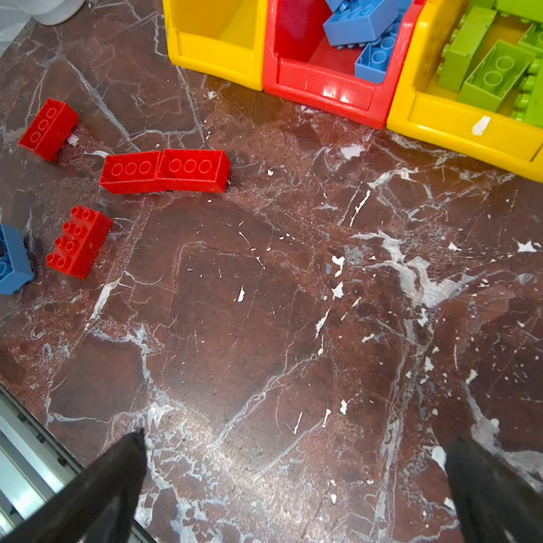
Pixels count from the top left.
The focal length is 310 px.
Suppose the photo is turned upside down. Does the green lego located at column 542, row 87 end up nearer the bottom than the studs-up red brick located at column 87, row 229? -> yes
If tape were laid horizontally from the left edge of the picture, which would it reach only using more tape, the studs-up red brick located at column 87, row 229 or the green lego located at column 542, row 87? -> the green lego
Between the green lego located at column 542, row 87 and the studs-up red brick located at column 87, row 229, which has the larger pixel column number, counting from the image's left edge: the green lego located at column 542, row 87 or the studs-up red brick located at column 87, row 229? -> the green lego
